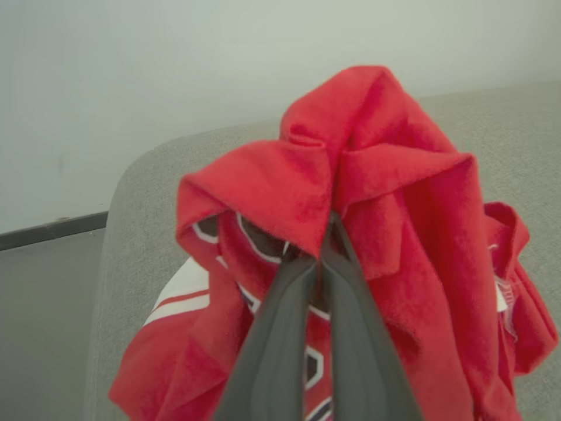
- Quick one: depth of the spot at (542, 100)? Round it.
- 40 centimetres, roughly.
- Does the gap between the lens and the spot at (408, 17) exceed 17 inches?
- yes
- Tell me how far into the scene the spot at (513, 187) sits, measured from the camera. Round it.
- Depth: 28 centimetres.
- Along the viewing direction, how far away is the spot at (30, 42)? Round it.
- Around 46 centimetres.
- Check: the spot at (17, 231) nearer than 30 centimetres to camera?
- no
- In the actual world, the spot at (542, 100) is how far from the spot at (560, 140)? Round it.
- roughly 10 centimetres
